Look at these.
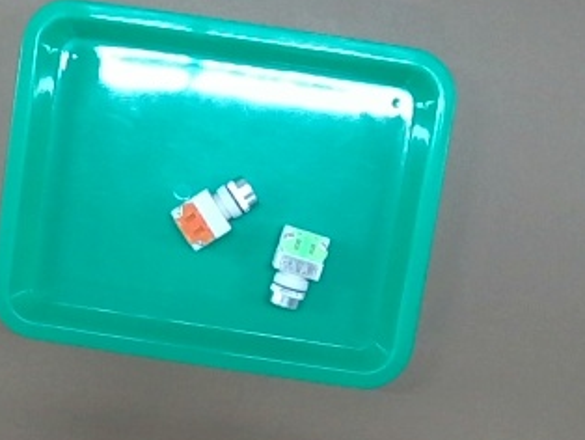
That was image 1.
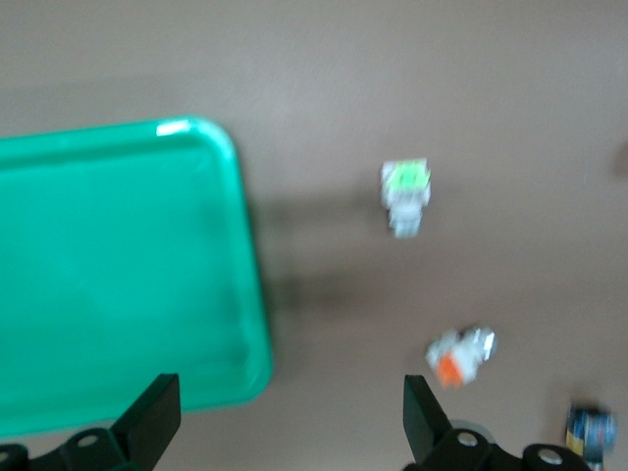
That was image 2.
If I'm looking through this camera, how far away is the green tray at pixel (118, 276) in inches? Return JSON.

{"estimate_in": 14.1}

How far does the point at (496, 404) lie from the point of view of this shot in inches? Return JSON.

{"estimate_in": 16.3}

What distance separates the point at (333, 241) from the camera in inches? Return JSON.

{"estimate_in": 14.3}

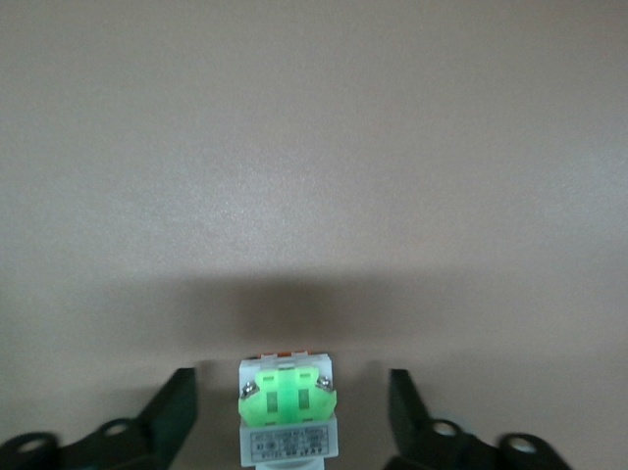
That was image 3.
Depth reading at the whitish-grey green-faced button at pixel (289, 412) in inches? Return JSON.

{"estimate_in": 5.8}

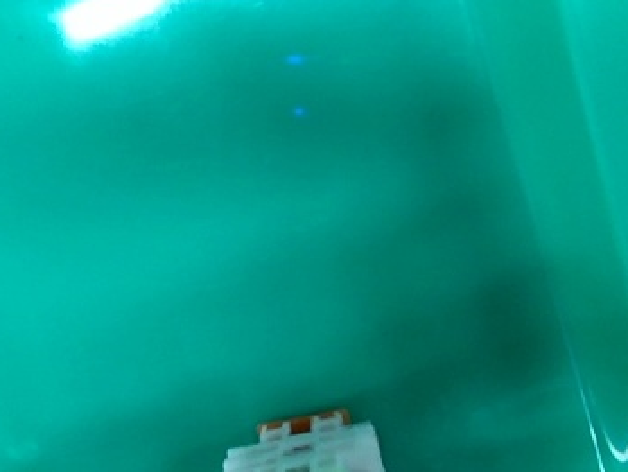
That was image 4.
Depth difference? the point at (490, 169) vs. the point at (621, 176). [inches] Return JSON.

{"estimate_in": 1.1}

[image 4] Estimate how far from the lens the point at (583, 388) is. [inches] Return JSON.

{"estimate_in": 6.8}

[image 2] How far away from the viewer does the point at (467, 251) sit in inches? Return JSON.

{"estimate_in": 14.7}

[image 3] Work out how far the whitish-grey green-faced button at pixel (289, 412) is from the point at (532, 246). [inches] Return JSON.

{"estimate_in": 5.6}

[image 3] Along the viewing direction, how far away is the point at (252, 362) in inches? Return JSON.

{"estimate_in": 6.4}

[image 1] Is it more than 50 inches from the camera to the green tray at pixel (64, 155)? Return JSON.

{"estimate": false}

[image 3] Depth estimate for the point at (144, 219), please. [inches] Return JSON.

{"estimate_in": 6.6}

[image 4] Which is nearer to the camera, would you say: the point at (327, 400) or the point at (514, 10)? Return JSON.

{"estimate": "point at (514, 10)"}

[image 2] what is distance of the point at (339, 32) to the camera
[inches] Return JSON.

{"estimate_in": 12.7}

